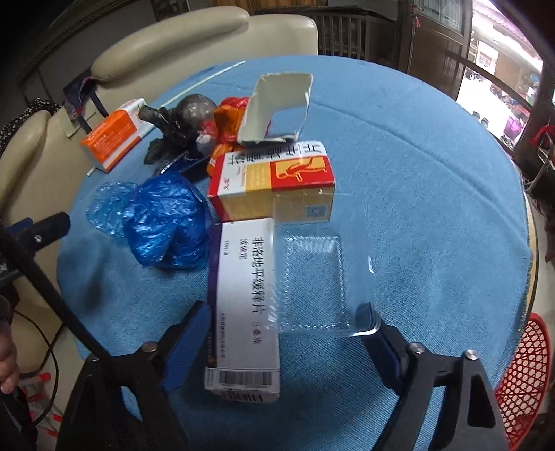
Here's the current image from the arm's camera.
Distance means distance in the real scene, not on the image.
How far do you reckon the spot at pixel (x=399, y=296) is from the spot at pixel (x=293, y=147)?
128 mm
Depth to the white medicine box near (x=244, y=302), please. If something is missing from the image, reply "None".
121 mm
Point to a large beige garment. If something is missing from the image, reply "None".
None
